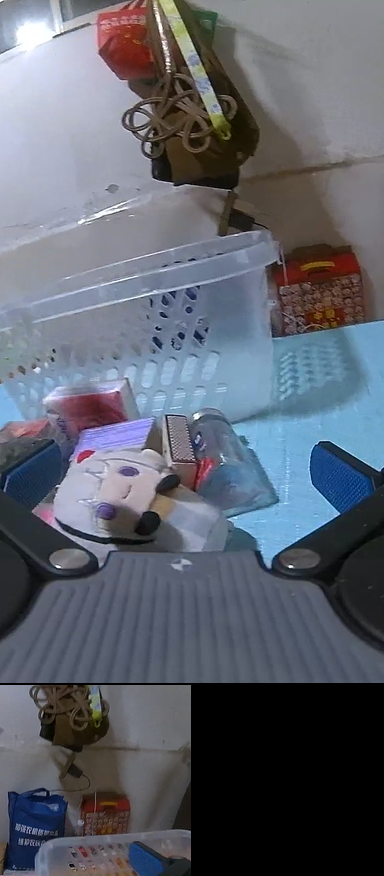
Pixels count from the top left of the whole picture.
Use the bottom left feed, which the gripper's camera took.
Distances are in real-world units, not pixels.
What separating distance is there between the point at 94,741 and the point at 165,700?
0.63 metres

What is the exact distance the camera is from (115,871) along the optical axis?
338 mm

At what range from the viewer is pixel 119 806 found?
1.17 meters

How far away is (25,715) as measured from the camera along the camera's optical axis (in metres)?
0.94

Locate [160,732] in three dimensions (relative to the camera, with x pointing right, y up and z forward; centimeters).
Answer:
(38.7, 28.2, 124.0)

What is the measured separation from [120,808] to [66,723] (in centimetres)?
57.6

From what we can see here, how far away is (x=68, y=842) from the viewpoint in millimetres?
316

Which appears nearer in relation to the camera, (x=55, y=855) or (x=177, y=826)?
(x=55, y=855)

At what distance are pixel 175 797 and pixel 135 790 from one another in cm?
32.7

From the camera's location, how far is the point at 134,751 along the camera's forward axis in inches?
47.11

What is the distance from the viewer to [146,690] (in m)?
1.16

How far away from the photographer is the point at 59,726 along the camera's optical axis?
0.79 meters

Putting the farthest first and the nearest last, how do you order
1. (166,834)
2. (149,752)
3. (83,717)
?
1. (149,752)
2. (83,717)
3. (166,834)

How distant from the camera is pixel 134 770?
3.995ft

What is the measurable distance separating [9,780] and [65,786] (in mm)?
274

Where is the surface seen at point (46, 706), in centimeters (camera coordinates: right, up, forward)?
(-17.5, 28.2, 77.8)

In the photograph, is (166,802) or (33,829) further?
(166,802)
